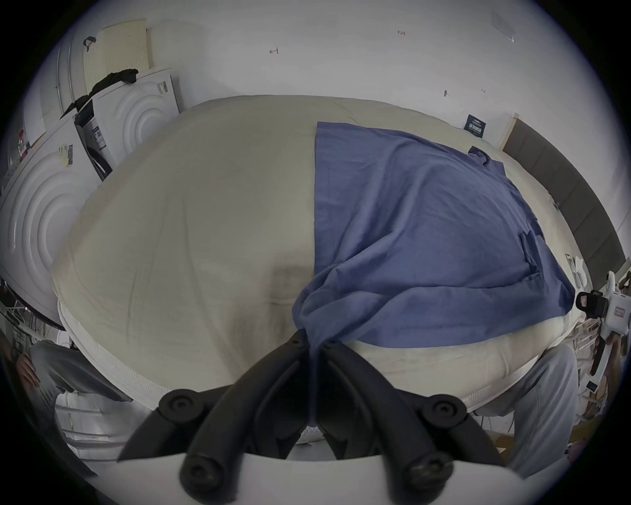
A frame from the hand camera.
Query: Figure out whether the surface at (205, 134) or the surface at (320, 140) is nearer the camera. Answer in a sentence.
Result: The surface at (320, 140) sits closer.
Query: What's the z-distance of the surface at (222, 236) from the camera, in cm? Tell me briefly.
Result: Around 19.9 cm.
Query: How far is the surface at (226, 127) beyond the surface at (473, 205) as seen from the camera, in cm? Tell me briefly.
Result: 15.3 cm farther.
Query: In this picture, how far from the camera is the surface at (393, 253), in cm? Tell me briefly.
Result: 18.9 cm, roughly.
